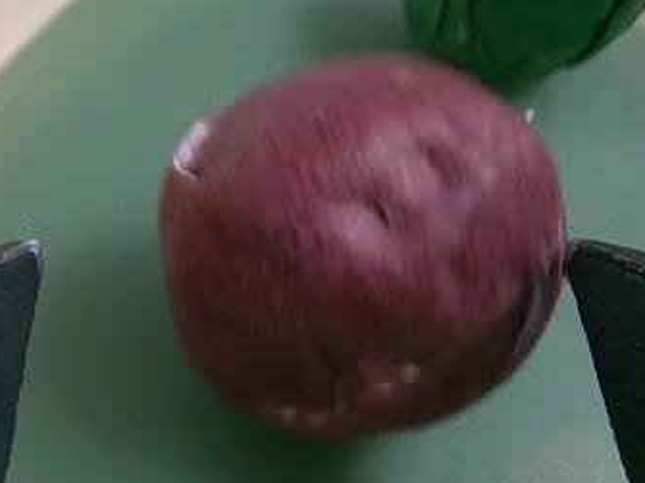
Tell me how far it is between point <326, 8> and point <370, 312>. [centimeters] 13.6 cm
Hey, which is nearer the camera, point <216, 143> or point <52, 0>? Point <216, 143>
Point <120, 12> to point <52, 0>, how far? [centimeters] 1.9 cm
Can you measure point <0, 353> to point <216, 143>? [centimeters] 4.0 cm
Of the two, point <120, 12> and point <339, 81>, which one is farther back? Point <120, 12>
